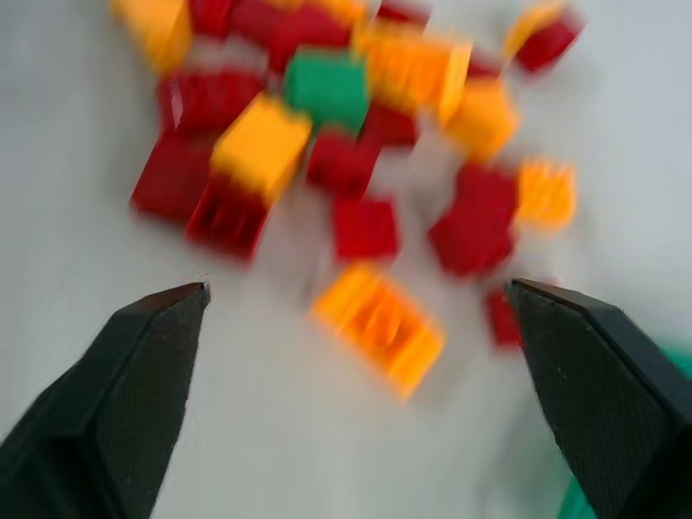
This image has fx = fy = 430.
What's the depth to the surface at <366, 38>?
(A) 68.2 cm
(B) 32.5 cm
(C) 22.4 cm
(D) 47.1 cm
(C)

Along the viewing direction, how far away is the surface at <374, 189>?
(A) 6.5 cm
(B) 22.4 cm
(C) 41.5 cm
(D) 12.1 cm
(B)

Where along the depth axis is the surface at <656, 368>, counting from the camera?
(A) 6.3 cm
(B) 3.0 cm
(A)

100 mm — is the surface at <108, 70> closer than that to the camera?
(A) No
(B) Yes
(A)

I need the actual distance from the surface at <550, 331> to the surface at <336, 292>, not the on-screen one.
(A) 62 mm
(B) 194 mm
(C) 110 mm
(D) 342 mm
(C)

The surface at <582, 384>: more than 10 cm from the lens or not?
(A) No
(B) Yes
(A)

